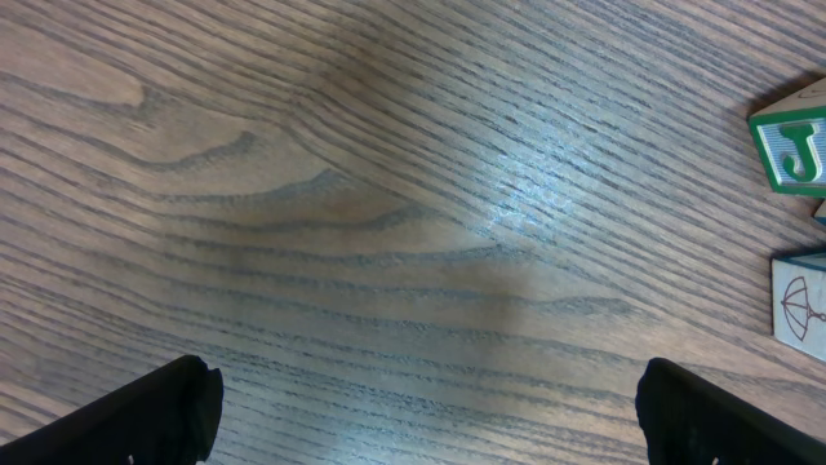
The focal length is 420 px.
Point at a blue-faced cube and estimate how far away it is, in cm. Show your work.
Location: (787, 124)
Endpoints: (787, 97), (787, 193)
Apparent size = 193 − 97 = 96 px
Physical size ≈ 3.1 cm
Distance from the camera = focal length × physical size / apparent size = 420 × 3.1 / 96 = 13.6 cm
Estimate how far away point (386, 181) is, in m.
0.146
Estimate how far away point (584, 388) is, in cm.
15.8
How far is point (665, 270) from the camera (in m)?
0.151
